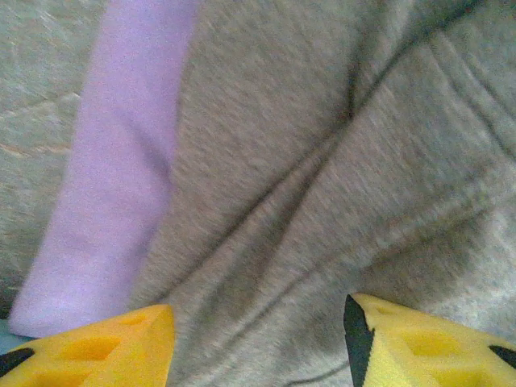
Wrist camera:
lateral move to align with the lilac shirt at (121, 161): left by 6.2cm
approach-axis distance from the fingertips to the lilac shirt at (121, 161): 6.5cm
